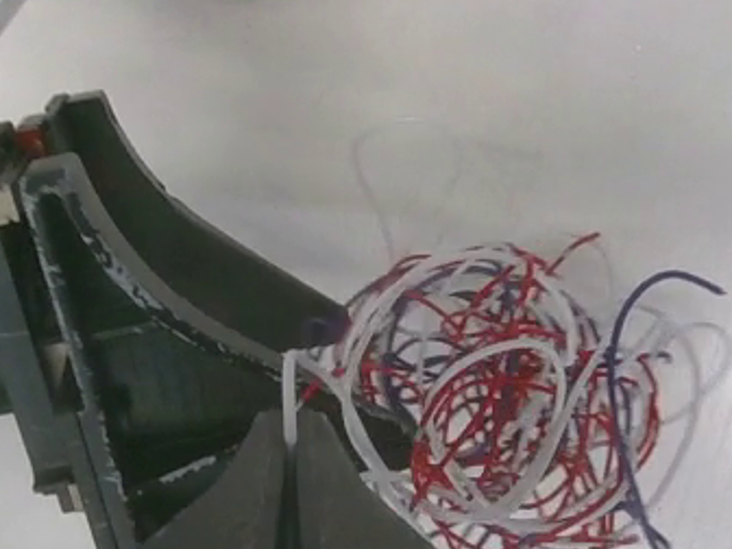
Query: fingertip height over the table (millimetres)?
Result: 212
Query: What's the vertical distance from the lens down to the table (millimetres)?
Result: 346
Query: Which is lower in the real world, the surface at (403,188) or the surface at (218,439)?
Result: surface at (403,188)
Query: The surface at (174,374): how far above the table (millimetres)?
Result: 179
